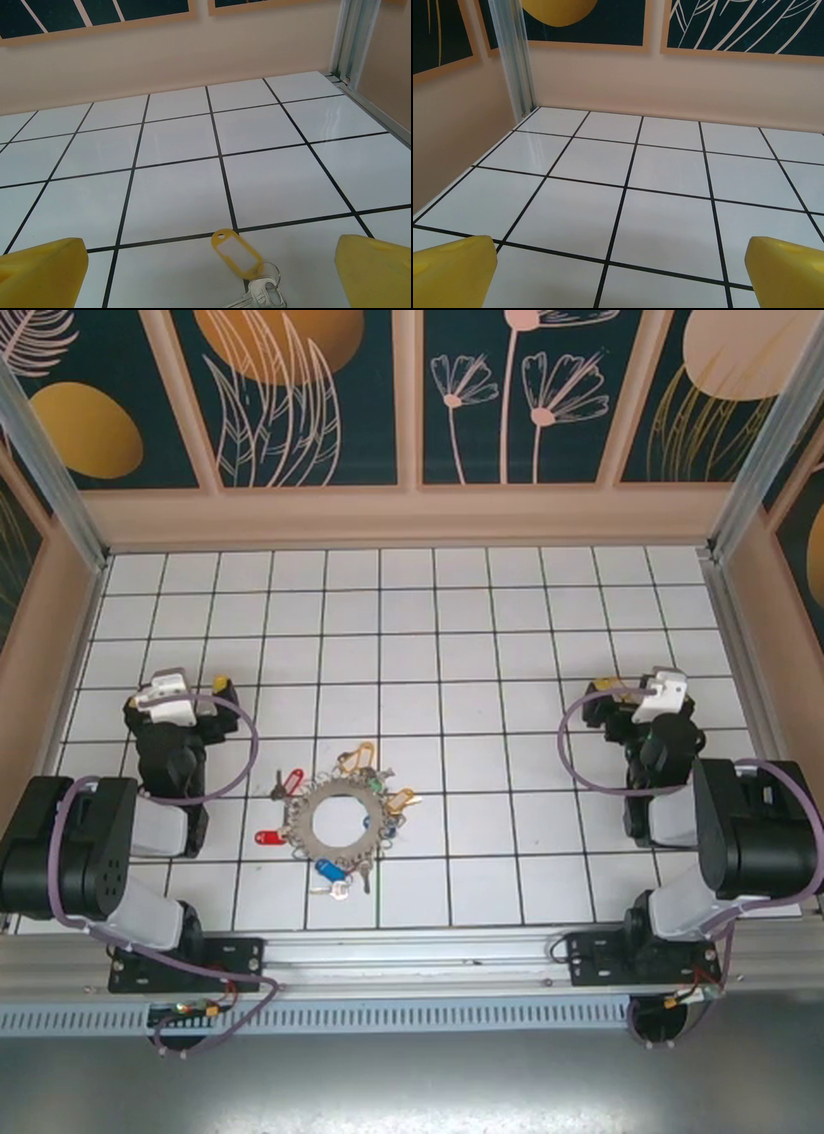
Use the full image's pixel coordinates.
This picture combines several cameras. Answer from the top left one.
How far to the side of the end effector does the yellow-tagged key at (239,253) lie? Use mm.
Roughly 23 mm right.

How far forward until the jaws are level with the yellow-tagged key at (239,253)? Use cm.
7.1 cm ahead.

